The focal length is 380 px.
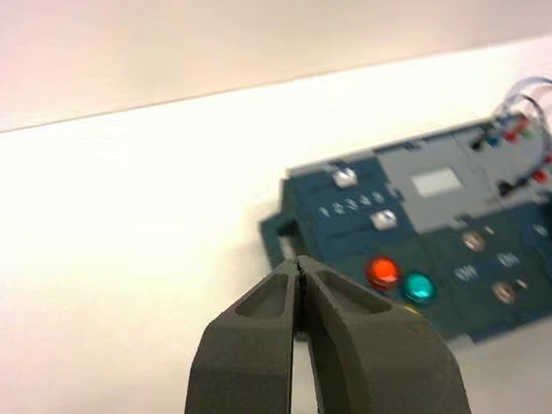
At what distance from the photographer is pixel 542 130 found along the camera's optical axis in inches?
17.12

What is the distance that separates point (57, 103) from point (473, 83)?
59.3 centimetres

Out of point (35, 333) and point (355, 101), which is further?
point (355, 101)

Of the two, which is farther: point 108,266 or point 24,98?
point 24,98

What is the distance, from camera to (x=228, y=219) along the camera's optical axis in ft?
1.453

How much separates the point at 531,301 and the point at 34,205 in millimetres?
542

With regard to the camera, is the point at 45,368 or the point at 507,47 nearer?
the point at 45,368

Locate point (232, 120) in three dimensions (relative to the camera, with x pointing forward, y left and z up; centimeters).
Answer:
(51.4, 6.0, 11.9)

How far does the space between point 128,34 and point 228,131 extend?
0.164 m

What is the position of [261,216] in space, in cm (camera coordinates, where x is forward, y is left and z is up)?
(44.6, 1.7, -1.2)

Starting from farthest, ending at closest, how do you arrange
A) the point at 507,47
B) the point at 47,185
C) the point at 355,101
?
the point at 507,47
the point at 355,101
the point at 47,185

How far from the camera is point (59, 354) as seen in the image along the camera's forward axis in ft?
1.212

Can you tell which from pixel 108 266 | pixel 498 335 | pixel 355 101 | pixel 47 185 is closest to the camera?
pixel 498 335

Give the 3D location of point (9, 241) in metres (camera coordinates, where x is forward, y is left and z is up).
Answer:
(0.423, 0.307, -0.039)

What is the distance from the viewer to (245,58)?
50.7 centimetres

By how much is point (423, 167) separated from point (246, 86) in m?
0.278

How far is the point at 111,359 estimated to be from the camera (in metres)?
0.369

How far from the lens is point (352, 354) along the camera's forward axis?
74 millimetres

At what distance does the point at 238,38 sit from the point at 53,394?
0.450 meters

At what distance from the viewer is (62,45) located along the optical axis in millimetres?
429

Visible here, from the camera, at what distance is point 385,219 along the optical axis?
36.4 cm

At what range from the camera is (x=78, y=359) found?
368mm

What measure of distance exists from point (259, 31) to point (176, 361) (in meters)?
0.403
